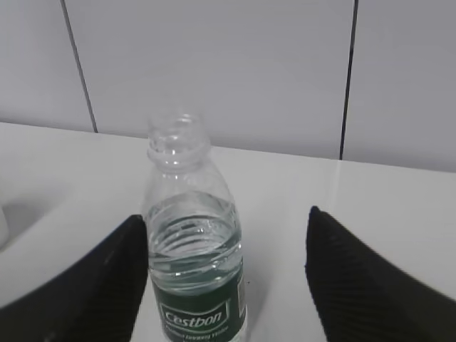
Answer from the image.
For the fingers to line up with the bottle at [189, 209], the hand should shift 0.8 in to the left.
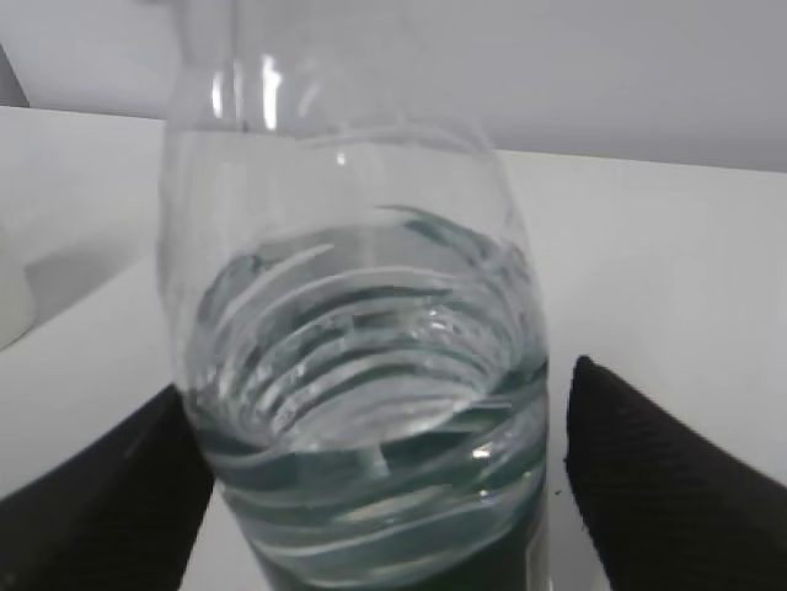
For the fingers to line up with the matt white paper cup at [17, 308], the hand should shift 7.1 in to the left.
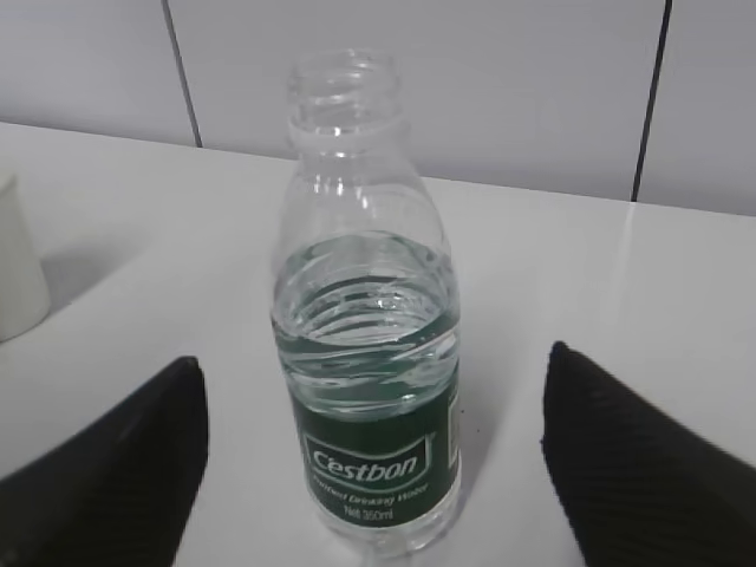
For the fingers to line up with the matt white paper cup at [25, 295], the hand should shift 8.0 in to the left.
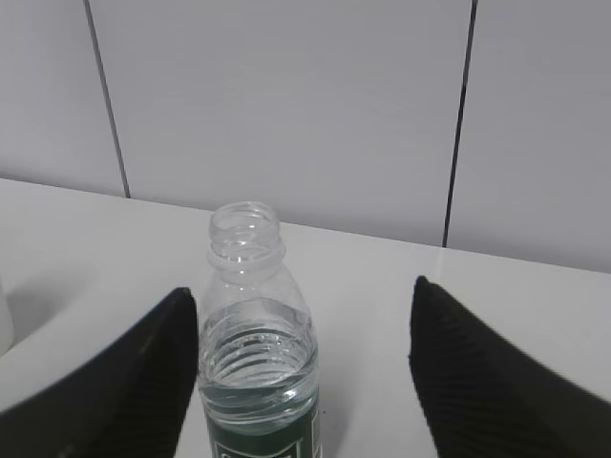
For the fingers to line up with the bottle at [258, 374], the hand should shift 0.8 in to the left.
